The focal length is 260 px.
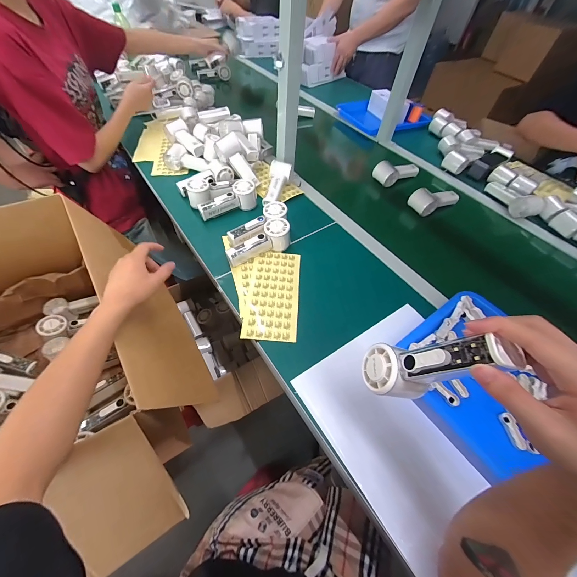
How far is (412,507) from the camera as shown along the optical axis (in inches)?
13.95

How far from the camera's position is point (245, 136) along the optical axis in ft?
2.59

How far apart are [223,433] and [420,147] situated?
56.90 inches

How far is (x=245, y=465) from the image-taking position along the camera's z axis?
101.4 cm

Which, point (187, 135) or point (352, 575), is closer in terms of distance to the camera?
point (352, 575)

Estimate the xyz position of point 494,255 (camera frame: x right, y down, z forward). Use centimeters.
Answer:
(50.5, -8.0, 63.9)

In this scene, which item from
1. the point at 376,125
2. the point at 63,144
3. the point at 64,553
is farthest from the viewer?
the point at 376,125

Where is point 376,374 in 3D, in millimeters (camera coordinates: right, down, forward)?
(101, 99, 299)

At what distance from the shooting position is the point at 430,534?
0.34 m

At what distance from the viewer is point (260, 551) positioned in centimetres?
42.5

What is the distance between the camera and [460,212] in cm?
93.0

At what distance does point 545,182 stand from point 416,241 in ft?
1.85

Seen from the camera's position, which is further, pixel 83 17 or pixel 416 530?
pixel 83 17

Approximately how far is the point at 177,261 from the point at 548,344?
109.5 cm

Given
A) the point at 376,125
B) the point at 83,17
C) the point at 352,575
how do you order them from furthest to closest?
the point at 376,125 → the point at 83,17 → the point at 352,575

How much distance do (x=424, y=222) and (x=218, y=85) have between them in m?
1.24

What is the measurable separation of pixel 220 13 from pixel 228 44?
1.42m

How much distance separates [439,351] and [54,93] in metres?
0.98

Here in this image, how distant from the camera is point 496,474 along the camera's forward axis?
0.36 metres

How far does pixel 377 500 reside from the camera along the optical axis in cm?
36.0

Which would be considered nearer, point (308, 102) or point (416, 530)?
point (416, 530)

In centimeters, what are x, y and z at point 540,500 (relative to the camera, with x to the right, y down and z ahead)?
(21.4, 18.0, 22.1)

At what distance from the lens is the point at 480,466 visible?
38.1 centimetres
